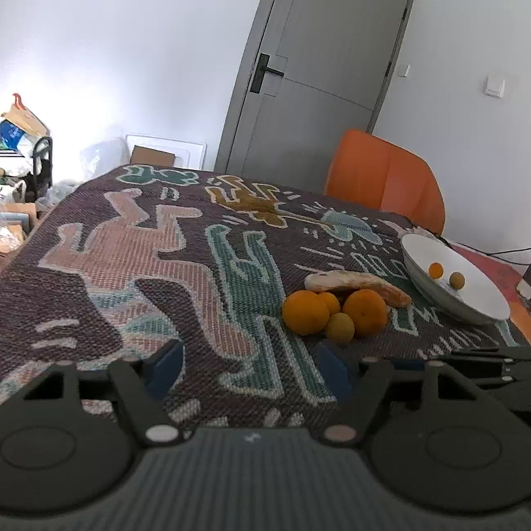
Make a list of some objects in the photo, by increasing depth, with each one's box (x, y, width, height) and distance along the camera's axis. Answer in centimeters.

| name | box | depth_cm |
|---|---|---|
| orange fruit | [281, 290, 49, 45] | 23.0 |
| orange fruit | [324, 312, 31, 34] | 23.5 |
| orange fruit | [342, 289, 46, 47] | 24.5 |
| orange fruit | [318, 292, 23, 23] | 25.8 |
| white bowl | [401, 234, 109, 90] | 37.3 |
| orange fruit | [449, 272, 16, 18] | 39.1 |
| orange fruit | [428, 262, 16, 18] | 39.6 |
| orange chair | [325, 129, 120, 105] | 82.5 |
| white plastic bag | [35, 183, 42, 29] | 131.0 |
| white plastic bag | [80, 138, 50, 43] | 135.8 |
| gray door | [228, 0, 178, 192] | 143.9 |
| cardboard box | [130, 146, 45, 21] | 152.8 |

